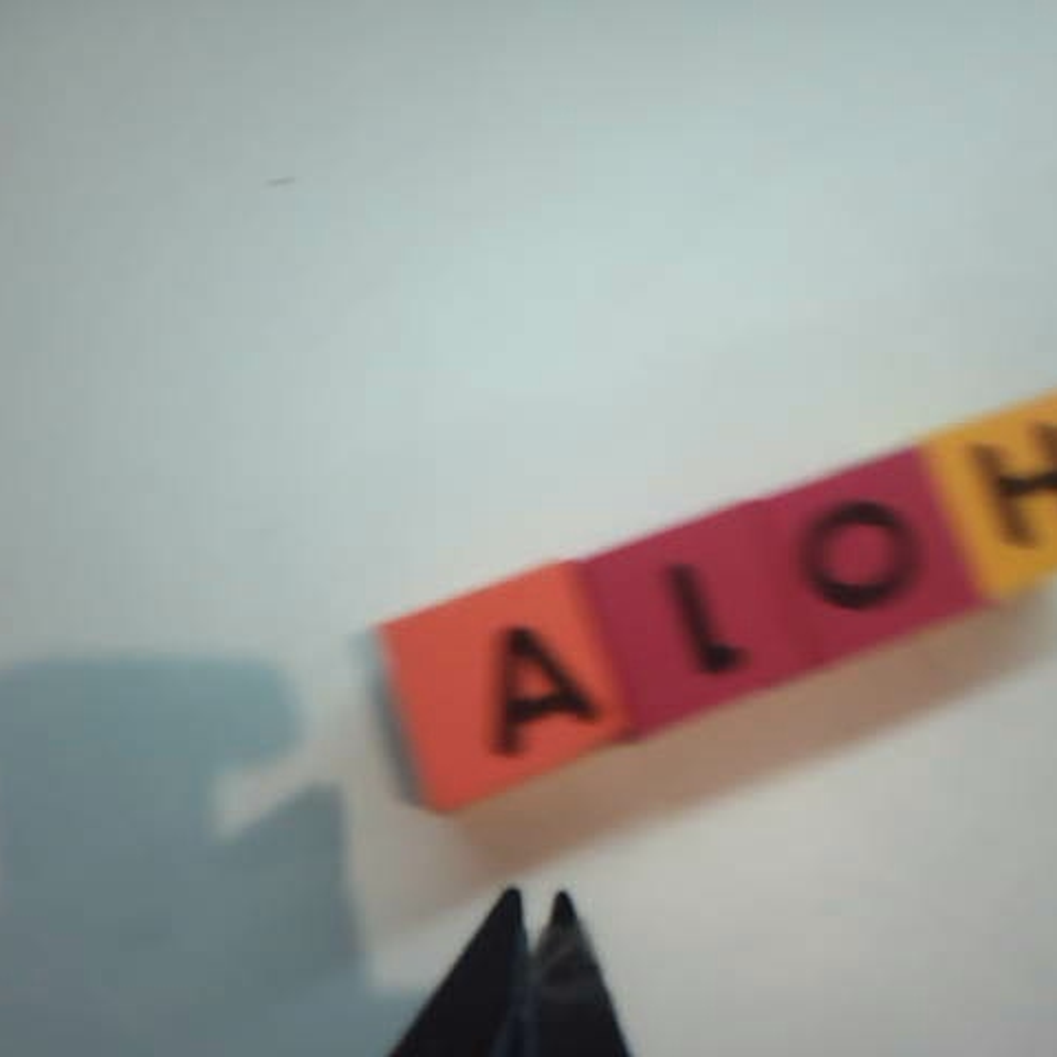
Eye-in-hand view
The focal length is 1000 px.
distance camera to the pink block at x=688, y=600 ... 25.4 cm
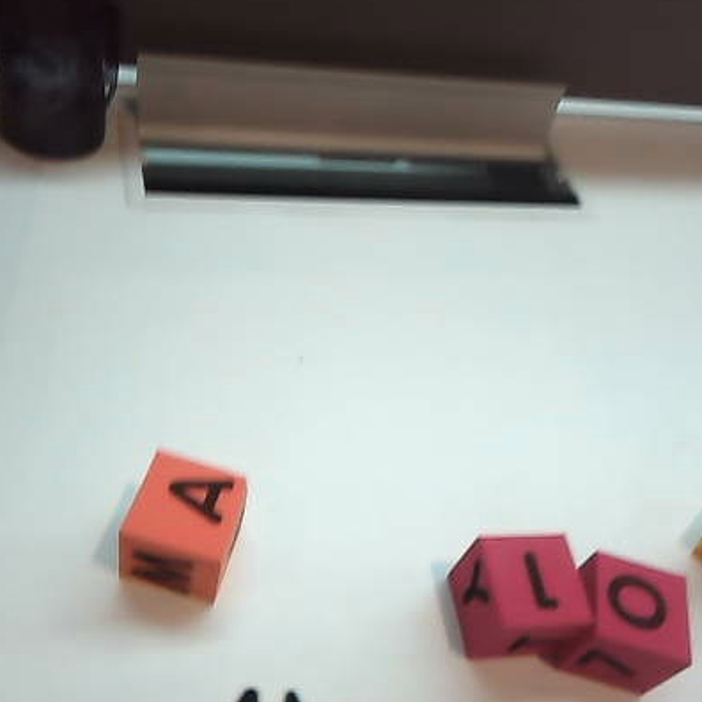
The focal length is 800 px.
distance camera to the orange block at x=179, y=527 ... 38.4 cm
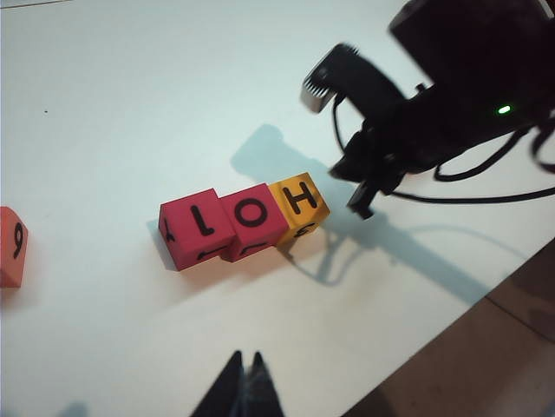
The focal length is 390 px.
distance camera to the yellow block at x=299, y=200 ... 36.9 cm
